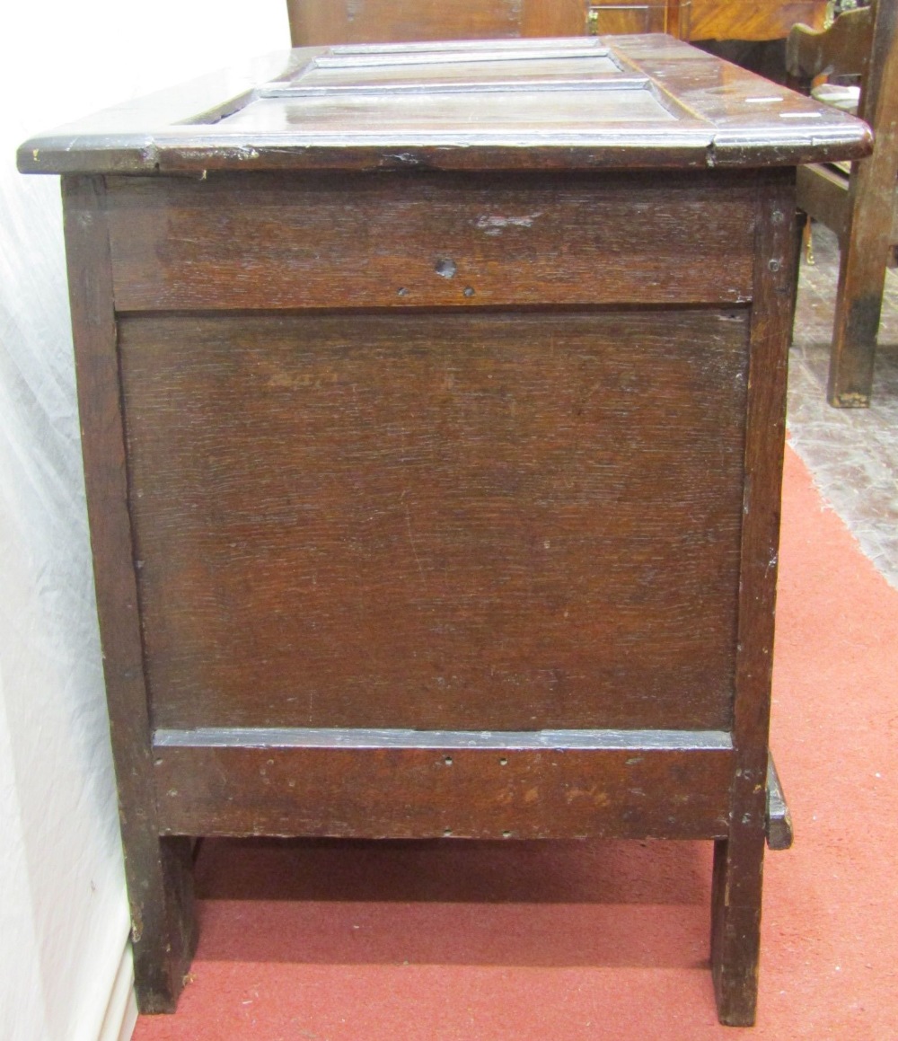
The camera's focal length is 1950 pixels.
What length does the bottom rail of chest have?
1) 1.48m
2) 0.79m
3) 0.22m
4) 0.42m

4

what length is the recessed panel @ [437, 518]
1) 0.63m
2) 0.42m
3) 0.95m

2

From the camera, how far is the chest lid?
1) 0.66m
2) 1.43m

2

